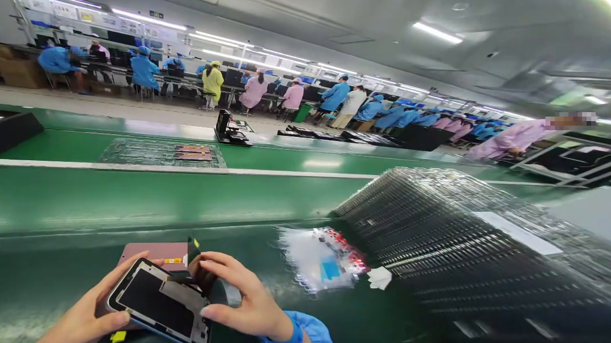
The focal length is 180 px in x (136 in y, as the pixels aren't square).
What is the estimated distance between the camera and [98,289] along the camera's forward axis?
142 millimetres

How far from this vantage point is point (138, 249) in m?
0.282

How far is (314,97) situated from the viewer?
18.067 feet

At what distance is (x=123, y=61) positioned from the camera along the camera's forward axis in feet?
7.701

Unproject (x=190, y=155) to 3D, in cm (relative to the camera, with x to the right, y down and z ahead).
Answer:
(-48.0, -9.2, 66.7)

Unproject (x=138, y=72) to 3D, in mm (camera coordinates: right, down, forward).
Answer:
(-2706, -2302, 2206)

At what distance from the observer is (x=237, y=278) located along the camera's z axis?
22.2 centimetres

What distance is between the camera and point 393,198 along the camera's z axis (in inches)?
24.56

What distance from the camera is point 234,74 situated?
3.738 m

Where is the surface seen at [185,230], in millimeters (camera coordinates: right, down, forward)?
(-288, 203, 381)

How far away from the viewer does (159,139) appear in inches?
26.76

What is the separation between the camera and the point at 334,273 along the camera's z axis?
494 mm

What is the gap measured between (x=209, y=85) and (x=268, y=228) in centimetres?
396.2
